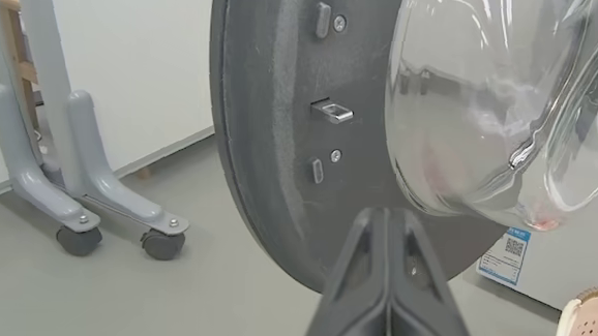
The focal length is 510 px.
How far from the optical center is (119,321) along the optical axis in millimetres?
756

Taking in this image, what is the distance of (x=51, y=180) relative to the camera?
3.203 ft

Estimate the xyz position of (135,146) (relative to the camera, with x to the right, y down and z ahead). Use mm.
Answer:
(-288, -38, 987)

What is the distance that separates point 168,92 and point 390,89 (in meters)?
0.77

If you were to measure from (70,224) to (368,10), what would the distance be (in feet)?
2.52

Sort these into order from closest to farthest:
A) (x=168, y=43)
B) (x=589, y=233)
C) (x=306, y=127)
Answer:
(x=306, y=127), (x=589, y=233), (x=168, y=43)

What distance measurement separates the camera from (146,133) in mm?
998

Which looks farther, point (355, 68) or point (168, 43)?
point (168, 43)

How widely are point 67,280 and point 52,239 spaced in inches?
4.68

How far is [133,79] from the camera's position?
943 mm

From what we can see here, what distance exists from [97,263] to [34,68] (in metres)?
0.32

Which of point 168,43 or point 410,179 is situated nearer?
point 410,179

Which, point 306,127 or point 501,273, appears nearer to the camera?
point 306,127

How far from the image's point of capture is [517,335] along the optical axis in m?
0.70

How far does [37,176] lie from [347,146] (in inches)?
32.33

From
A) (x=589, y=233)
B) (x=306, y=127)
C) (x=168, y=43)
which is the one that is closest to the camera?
(x=306, y=127)

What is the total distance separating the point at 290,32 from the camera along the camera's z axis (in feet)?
0.79

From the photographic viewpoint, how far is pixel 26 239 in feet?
3.02

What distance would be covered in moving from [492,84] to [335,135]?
9.4 cm

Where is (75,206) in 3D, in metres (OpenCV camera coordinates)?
(-0.360, 0.063, 0.920)

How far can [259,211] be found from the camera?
29.8 cm

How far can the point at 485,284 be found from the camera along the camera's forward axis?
0.79 metres

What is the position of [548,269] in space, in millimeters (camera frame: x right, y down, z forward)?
(353, 148, 684)
